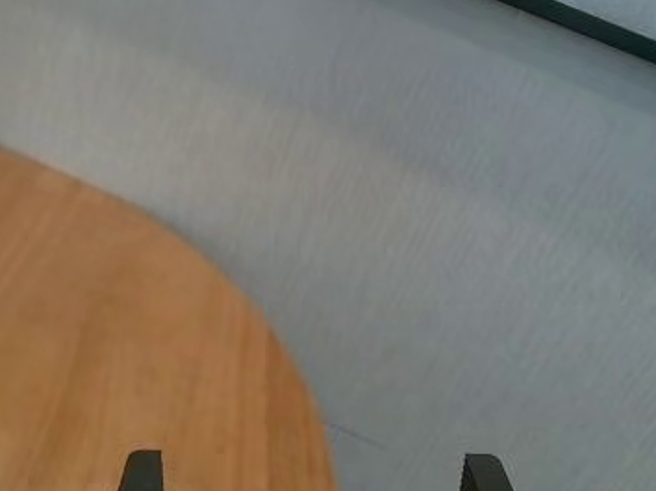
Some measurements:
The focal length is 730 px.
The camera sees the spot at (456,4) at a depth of 48.7 centimeters.
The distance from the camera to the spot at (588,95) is 49.3 centimeters.
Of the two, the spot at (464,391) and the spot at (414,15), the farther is the spot at (464,391).
